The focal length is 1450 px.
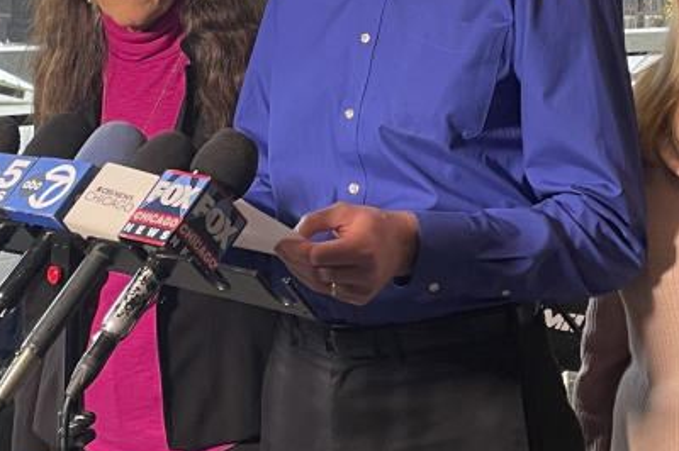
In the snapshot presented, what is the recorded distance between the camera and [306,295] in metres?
1.70

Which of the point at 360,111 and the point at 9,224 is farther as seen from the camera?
the point at 360,111

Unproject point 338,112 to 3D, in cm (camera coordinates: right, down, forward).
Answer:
(0, -13, 170)

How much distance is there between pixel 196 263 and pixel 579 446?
2.34 feet

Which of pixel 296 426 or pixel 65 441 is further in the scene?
pixel 296 426

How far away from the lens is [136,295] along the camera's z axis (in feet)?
3.89

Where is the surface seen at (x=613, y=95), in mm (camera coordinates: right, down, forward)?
(299, -141, 1567)

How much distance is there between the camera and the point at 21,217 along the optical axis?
1.28m

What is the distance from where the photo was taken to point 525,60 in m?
1.58

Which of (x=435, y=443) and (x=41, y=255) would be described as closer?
(x=41, y=255)

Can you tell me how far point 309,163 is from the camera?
5.68 ft

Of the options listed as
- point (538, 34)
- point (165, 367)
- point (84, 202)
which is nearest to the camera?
point (84, 202)

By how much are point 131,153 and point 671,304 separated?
0.63 m

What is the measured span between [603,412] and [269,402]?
424mm

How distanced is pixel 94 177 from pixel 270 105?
581mm

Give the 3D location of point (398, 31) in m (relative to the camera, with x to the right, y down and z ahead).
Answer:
(0.07, -0.22, 1.67)

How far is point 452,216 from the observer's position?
1452 millimetres

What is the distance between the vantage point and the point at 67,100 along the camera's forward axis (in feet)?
7.04

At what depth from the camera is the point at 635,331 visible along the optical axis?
1.72m

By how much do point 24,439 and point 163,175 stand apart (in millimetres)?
1068

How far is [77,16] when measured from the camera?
7.11 feet

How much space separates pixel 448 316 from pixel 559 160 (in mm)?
216

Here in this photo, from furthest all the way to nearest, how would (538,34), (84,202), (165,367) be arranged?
1. (165,367)
2. (538,34)
3. (84,202)
